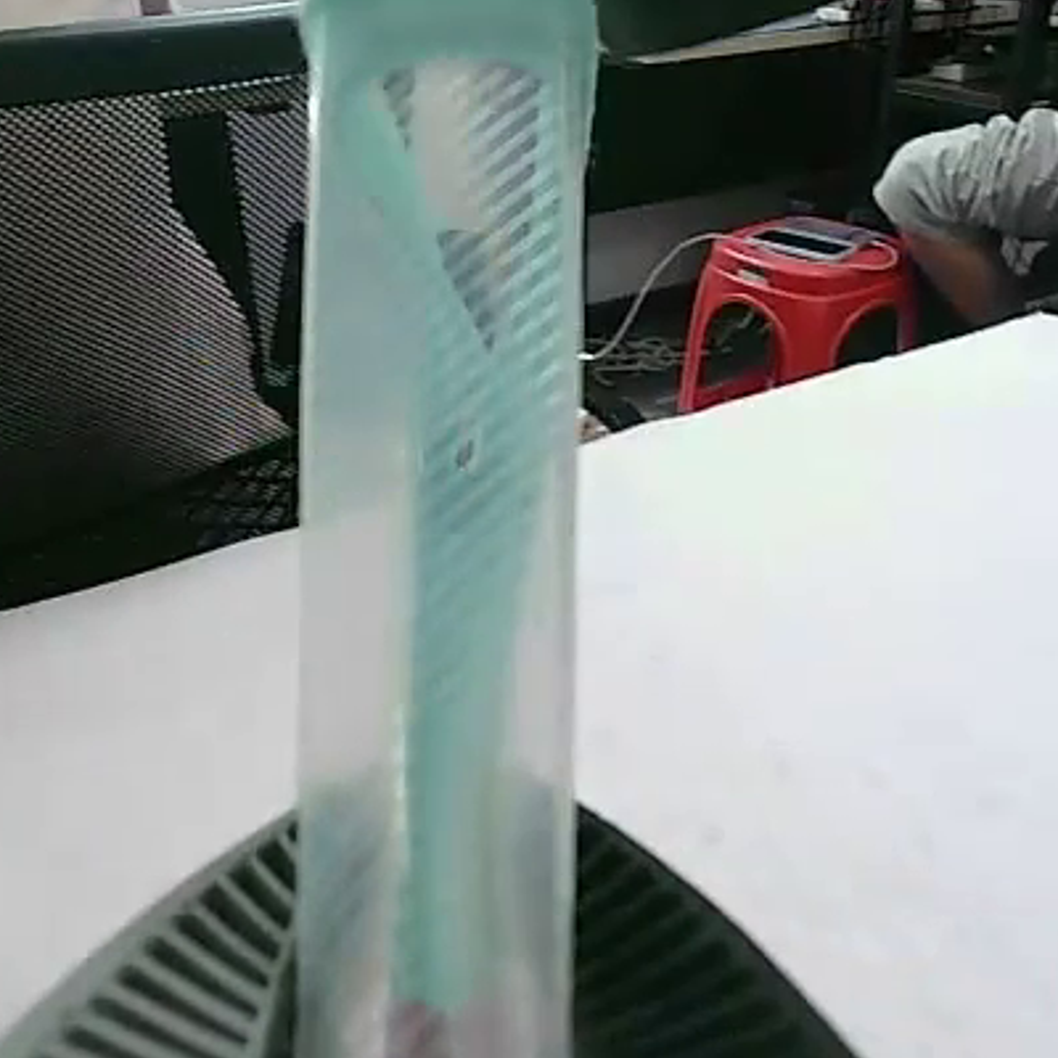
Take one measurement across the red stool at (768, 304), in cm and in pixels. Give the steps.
Physical size ≈ 36.0 cm
Endpoints: (688, 328), (909, 264)
Size in the image = √((909 − 688)² + (328 − 264)²) = 230 px
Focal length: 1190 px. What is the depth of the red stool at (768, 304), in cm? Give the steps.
Distance from the camera = focal length × physical size ÷ size in the image = 1190 × 36.0 ÷ 230 = 186.3 cm
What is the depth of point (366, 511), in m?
0.137
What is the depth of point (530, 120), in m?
0.138
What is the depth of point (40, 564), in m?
0.677
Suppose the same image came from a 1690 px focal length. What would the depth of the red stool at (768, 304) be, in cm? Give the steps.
Distance from the camera = focal length × physical size ÷ size in the image = 1690 × 36.0 ÷ 230 = 264.5 cm
